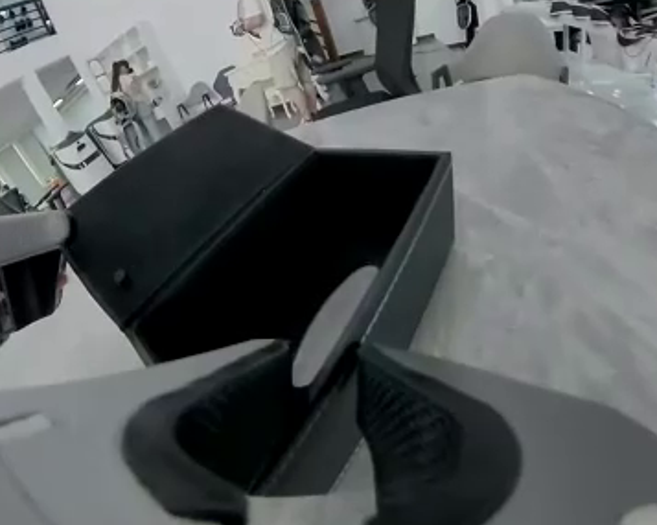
The z-distance from the camera to the lid at (195, 205) is 19 cm.
The range from the camera to the pale oval cut-out at (334, 325) is 22 cm.
In this image, the depth of the spot at pixel (459, 41) is roughly 390 cm.
